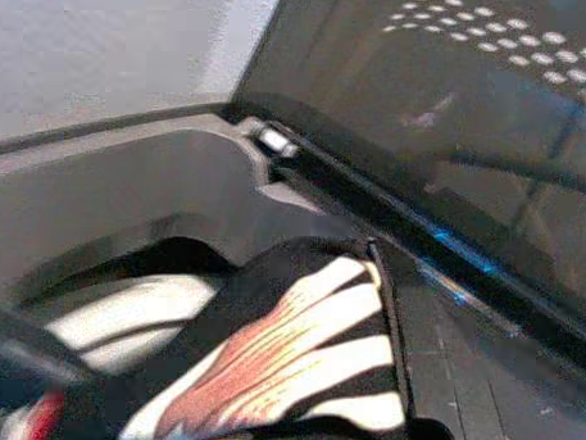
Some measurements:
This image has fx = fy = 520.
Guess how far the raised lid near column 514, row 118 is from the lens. That's 31.4 cm.
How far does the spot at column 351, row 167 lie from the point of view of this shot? 37.2 cm, roughly.
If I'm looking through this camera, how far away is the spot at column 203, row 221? I'd estimate 37.5 cm.
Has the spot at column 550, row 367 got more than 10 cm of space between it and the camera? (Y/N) Y.
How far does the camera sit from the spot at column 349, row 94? I'd say 36.6 cm.
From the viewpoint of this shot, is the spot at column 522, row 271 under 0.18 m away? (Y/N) N.
